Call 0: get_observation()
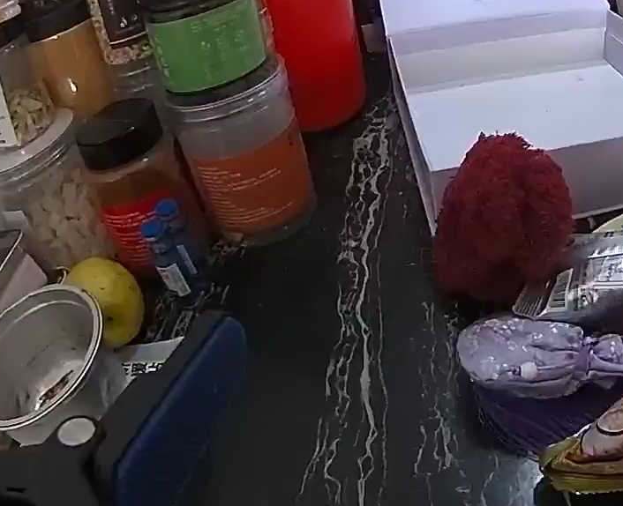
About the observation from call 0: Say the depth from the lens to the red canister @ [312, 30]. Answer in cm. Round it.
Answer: About 41 centimetres.
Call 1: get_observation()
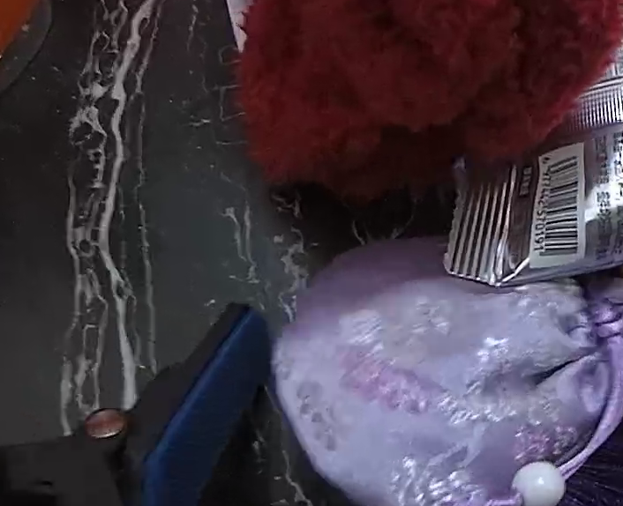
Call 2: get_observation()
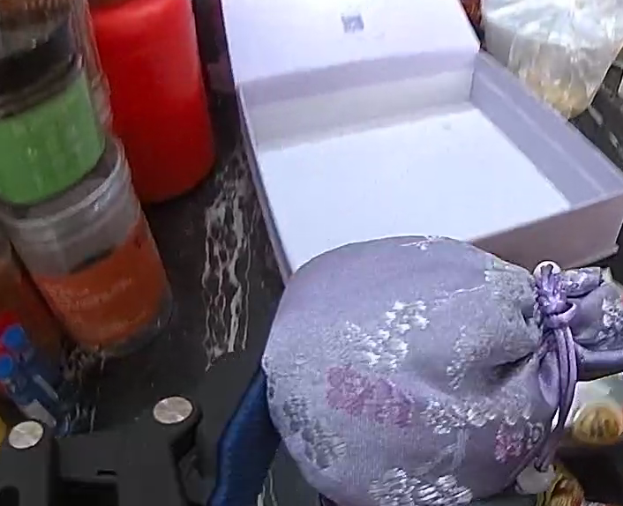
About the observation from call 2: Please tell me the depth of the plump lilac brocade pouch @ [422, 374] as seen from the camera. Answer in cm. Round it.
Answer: About 8 centimetres.
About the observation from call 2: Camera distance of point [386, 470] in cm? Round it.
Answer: About 8 centimetres.
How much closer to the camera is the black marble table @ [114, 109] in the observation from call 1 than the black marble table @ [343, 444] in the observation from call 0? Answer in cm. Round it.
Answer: 9 centimetres.
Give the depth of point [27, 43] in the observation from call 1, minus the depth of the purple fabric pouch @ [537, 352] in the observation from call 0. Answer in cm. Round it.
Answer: -3 centimetres.
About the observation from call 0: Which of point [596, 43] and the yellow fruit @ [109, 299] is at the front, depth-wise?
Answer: The yellow fruit @ [109, 299].
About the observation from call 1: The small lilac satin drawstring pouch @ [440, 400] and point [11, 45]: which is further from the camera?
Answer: Point [11, 45].
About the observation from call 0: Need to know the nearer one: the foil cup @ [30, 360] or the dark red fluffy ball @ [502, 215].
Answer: The dark red fluffy ball.
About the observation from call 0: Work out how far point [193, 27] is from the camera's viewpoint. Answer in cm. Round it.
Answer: About 29 centimetres.
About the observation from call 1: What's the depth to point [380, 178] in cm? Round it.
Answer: About 12 centimetres.
